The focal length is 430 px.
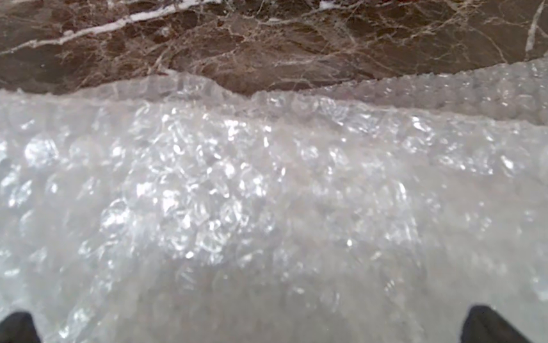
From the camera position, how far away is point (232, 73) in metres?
0.206

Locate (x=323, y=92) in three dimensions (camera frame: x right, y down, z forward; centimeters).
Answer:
(2.3, -3.6, 20.3)

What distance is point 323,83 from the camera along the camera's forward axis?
0.682 feet

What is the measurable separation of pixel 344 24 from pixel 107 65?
0.125 meters

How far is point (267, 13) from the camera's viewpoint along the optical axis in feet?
0.735

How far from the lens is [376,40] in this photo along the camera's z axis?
0.223m

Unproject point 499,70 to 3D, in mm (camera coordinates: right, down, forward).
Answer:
(111, -48, 216)

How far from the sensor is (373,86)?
0.672 feet

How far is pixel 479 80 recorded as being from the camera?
211 millimetres

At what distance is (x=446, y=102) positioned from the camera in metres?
0.205

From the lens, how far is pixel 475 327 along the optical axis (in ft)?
0.329
